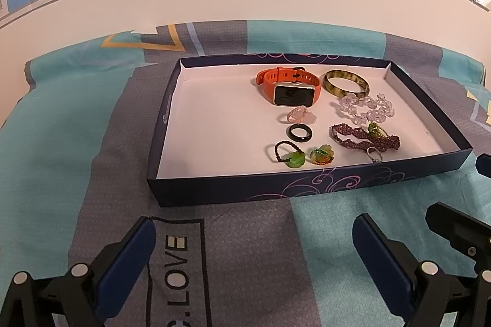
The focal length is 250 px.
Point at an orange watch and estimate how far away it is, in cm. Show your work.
Location: (287, 86)
Endpoints: (262, 85), (320, 87)
Apparent span = √((320 − 262)² + (87 − 85)²) = 58 px
Physical span ≈ 6.1 cm
Depth = focal length × physical span ÷ apparent span = 250 × 6.1 ÷ 58 = 26.3 cm
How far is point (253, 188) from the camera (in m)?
0.160
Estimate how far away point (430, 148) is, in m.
0.217
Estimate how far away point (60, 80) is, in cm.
31.8
